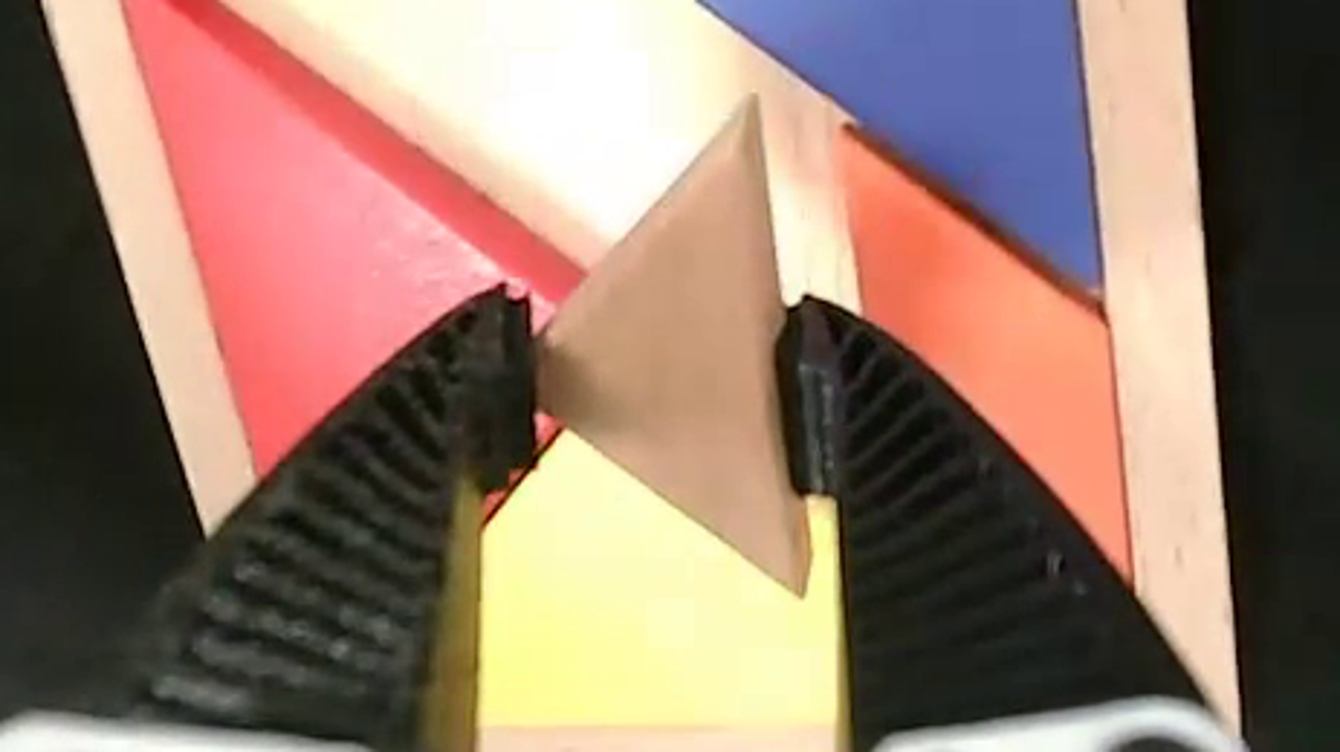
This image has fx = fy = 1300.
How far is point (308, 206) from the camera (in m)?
0.15
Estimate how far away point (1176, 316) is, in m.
0.14
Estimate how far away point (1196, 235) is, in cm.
14.0
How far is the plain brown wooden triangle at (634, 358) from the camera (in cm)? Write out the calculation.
Real size ≈ 2.2 cm
Edge pixels: (536, 368), (773, 345)
Apparent size = √((773 − 536)² + (368 − 345)²) = 238 px
Depth = focal length × real size / apparent size = 1300 × 2.2 / 238 = 12.0 cm
